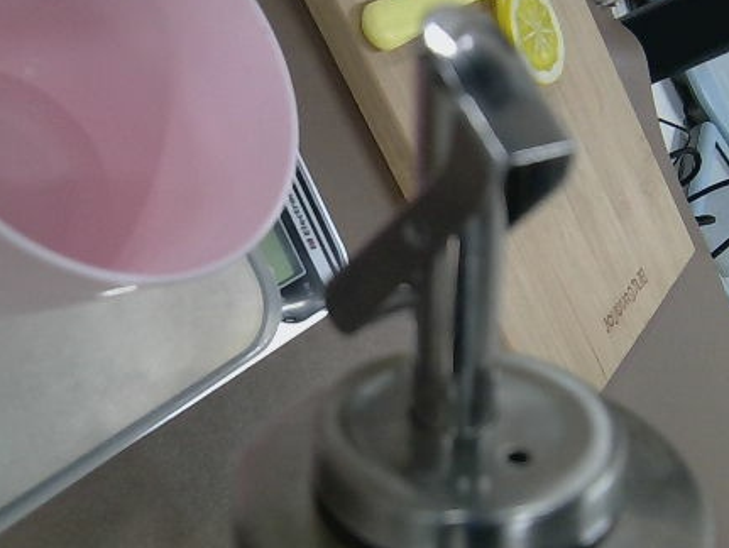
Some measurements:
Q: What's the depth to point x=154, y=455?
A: around 25.4 cm
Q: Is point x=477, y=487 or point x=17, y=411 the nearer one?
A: point x=477, y=487
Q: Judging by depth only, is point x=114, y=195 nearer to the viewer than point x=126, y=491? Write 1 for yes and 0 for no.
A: 1
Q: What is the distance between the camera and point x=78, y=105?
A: around 19.3 cm
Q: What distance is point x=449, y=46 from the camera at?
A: around 11.2 cm
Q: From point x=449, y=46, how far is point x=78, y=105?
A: around 11.5 cm
